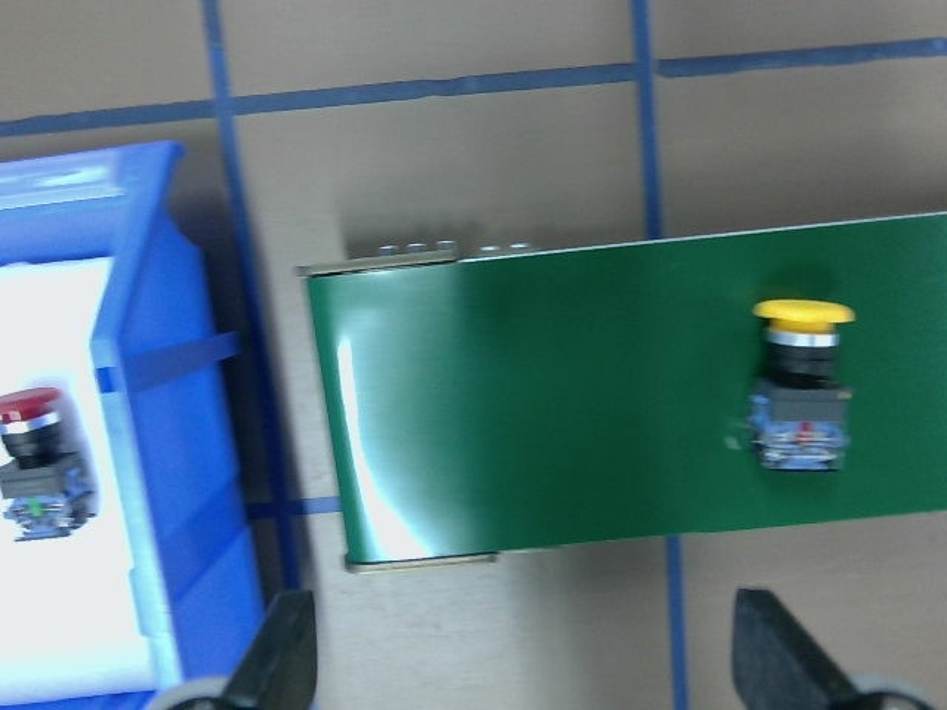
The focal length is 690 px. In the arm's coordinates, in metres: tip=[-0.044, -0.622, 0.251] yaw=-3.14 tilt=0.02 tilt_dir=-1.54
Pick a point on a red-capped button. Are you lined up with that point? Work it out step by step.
Red-capped button: at (24, 406)
Where the gripper would land: (505, 437)
Gap right in the image ≈ -0.248 m
Gap up in the image ≈ 0.020 m
Image right, in the arm's axes = (cos(yaw), sin(yaw)) = (cos(-3.14), sin(-3.14)) = (-1.000, -0.002)
Image up, in the arm's axes = (-sin(yaw), cos(yaw)) = (0.002, -1.000)
Move = gap right × image right + gap up × image up = -0.248 × (-1.000, -0.002) + 0.020 × (0.002, -1.000) = (0.248, -0.020) m
Target = tip + move = (-0.044, -0.622) + (0.248, -0.020) = (0.204, -0.642) m
Distance to move = √(0.248² + (-0.020)²) = 0.249 m
Lined up (within 0.02 m)? 0.249 ≥ 0.02, so no
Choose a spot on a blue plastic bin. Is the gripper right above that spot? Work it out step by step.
Blue plastic bin: at (83, 206)
Where the gripper would land: (505, 437)
Gap right in the image ≈ -0.203 m
Gap up in the image ≈ 0.119 m
Image right, in the arm's axes = (cos(yaw), sin(yaw)) = (cos(-3.14), sin(-3.14)) = (-1.000, -0.002)
Image up, in the arm's axes = (-sin(yaw), cos(yaw)) = (0.002, -1.000)
Move = gap right × image right + gap up × image up = -0.203 × (-1.000, -0.002) + 0.119 × (0.002, -1.000) = (0.203, -0.119) m
Target = tip + move = (-0.044, -0.622) + (0.203, -0.119) = (0.159, -0.741) m
Distance to move = √(0.203² + (-0.119)²) = 0.235 m
Lined up (within 0.02 m)? 0.235 ≥ 0.02, so no
